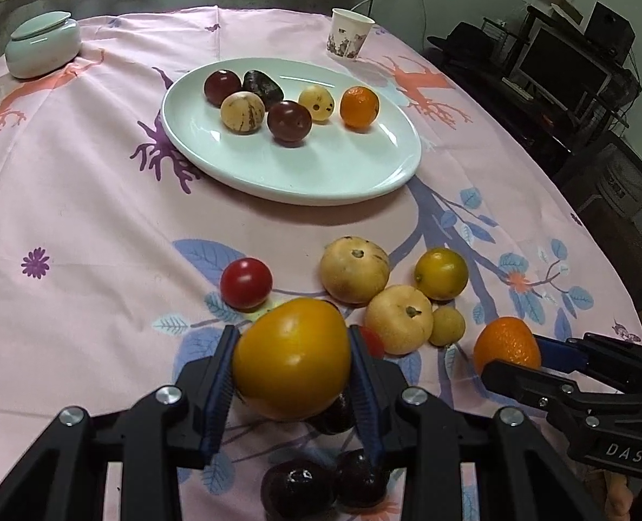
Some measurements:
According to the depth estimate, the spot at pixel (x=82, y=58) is 35.1 cm from the camera.
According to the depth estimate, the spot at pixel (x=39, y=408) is 12.4 cm from the camera.
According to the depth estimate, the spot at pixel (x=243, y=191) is 23.8 cm from the camera.
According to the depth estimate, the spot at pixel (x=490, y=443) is 6.7 cm from the camera.
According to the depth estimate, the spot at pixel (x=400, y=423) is 7.4 cm from the camera.
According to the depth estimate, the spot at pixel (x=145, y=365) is 16.2 cm from the camera.
